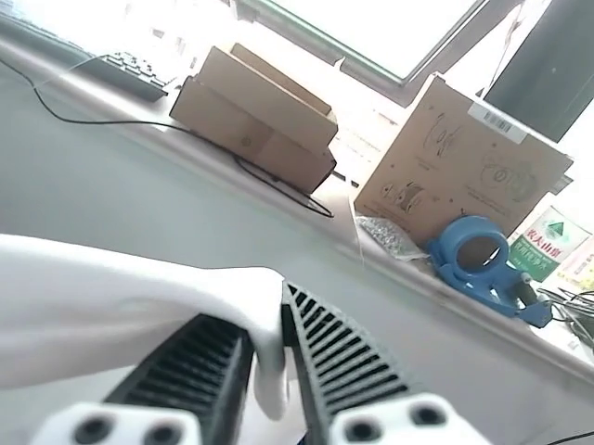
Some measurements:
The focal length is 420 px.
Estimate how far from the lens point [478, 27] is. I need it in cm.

79.2 cm

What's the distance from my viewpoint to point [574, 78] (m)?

0.541 m

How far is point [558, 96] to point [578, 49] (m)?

0.061 m

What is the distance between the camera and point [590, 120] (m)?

0.577 m

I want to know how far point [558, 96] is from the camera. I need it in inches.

21.7 in

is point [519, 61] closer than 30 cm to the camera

Nope

